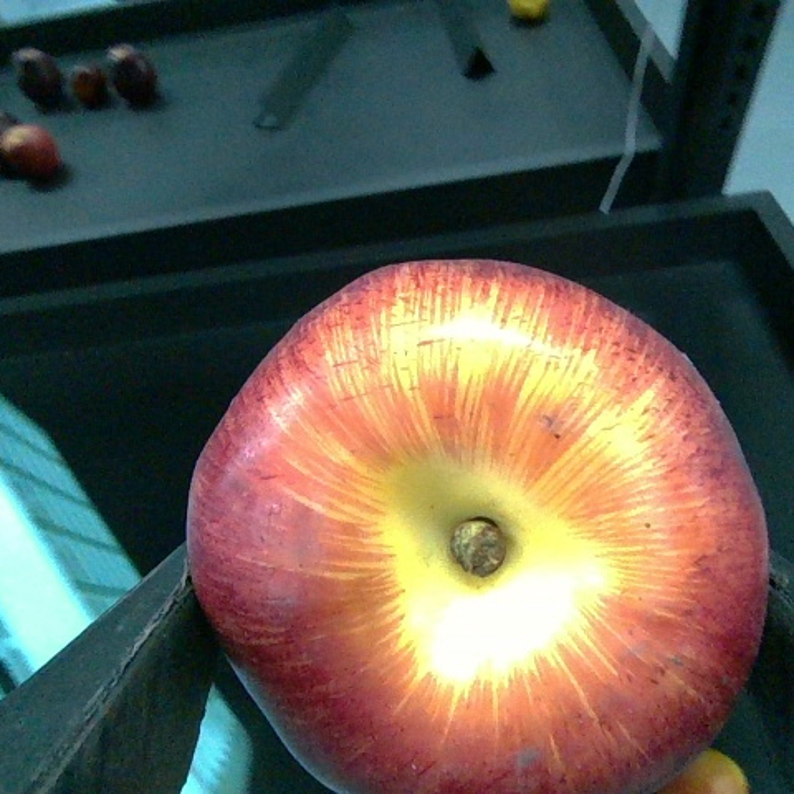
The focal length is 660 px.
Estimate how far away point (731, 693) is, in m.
0.073
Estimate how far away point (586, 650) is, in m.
0.070
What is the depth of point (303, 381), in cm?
7.6
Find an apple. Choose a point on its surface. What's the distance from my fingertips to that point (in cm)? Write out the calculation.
Where the fingertips would meet: at (470, 553), depth ~ 10.0 cm
Apple: at (478, 536), depth ~ 7.3 cm
Ahead = object depth - fingertip depth = 7.3 - 10.0 = -2.7 cm
Right of the fingertips ~ -0.1 cm
Down from the fingertips ~ -0.8 cm
Straight-line distance = sqrt(ahead**2 + right**2 + down**2) = sqrt((-2.7)**2 + (-0.1)**2 + (-0.8)**2) = 2.8 cm
